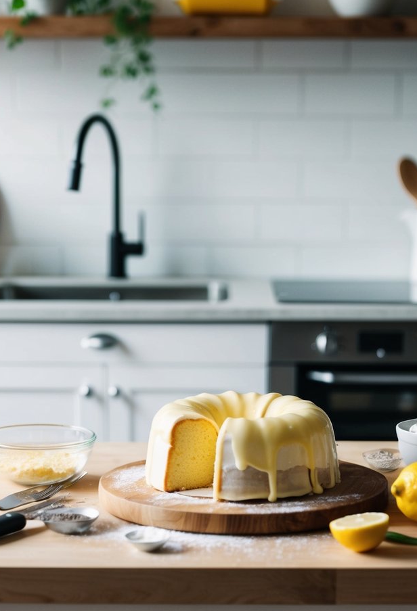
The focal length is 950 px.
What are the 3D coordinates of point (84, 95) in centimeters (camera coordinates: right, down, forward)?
(-43, -72, 328)

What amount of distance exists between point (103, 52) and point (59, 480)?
2150mm

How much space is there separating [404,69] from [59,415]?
164 cm

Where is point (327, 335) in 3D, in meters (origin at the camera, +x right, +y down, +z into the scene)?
(0.34, 0.08, 2.67)

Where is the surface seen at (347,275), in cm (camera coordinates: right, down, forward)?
(49, -11, 334)

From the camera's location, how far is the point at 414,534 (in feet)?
4.06

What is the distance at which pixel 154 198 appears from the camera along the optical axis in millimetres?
3315

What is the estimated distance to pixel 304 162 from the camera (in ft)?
10.8

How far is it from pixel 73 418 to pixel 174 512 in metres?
1.54

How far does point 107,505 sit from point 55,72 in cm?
227

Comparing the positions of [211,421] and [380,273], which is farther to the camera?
[380,273]

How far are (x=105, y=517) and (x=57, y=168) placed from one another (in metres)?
2.20

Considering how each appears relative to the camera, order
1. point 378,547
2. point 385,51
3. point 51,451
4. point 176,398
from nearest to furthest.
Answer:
point 378,547 → point 51,451 → point 176,398 → point 385,51

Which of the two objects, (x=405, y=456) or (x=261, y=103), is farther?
(x=261, y=103)

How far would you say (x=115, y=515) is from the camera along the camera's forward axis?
1.30 m

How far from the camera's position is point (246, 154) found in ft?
10.8

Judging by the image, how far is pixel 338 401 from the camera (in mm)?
2692

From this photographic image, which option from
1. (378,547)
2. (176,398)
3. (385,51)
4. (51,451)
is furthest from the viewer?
(385,51)

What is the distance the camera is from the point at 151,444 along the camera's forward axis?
1.35m

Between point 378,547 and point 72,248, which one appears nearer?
point 378,547

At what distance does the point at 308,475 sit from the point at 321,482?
0.12 feet

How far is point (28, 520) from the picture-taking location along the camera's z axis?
1280mm

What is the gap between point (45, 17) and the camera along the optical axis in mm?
2974
